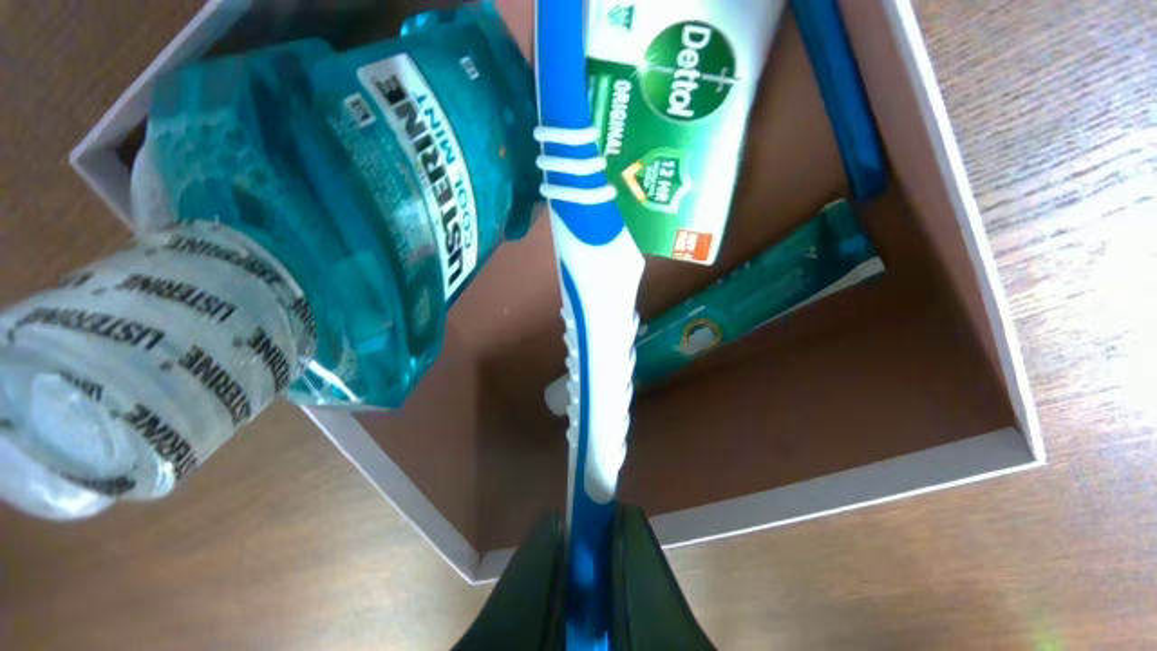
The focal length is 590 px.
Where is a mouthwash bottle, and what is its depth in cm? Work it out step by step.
Position in the image: (344, 174)
Edges: (183, 67), (311, 403)
Span in the image = sqrt((311 - 183)**2 + (403 - 67)**2) = 360 px
Actual span ~ 6.7 cm
Distance = focal length * actual span / span in the image = 590 * 6.7 / 360 = 11.0 cm
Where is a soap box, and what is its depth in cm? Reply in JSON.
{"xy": [677, 51], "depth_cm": 17.0}
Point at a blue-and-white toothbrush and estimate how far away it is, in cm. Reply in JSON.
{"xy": [597, 254], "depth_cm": 7.9}
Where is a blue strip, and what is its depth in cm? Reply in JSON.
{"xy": [592, 516], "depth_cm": 8.4}
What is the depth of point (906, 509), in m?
0.281
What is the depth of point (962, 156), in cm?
19.5
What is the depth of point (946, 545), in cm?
28.8
